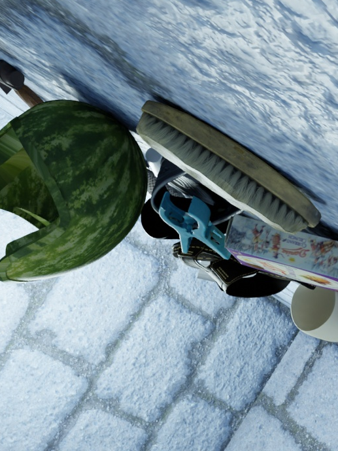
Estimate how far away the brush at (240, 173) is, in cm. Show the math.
Opposite edges: (142, 110), (316, 226)
True span parallel to the image plane ≈ 19.4 cm
Span in the image = √((316 - 142)² + (226 - 110)²) = 209 px
Focal length ≈ 600 px
Depth = focal length × true span / span in the image = 600 × 19.4 / 209 = 55.7 cm
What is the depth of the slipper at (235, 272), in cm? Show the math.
Opposite edges: (172, 244), (281, 291)
True span parallel to the image plane ≈ 18.5 cm
Span in the image = √((281 - 172)² + (291 - 244)²) = 119 px
Depth = focal length × true span / span in the image = 600 × 18.5 / 119 = 93.3 cm
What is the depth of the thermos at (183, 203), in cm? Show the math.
Opposite edges: (141, 221), (227, 221)
True span parallel to the image plane ≈ 13.2 cm
Span in the image = 227 - 141 = 86 px
Depth = focal length × true span / span in the image = 600 × 13.2 / 86 = 92.1 cm
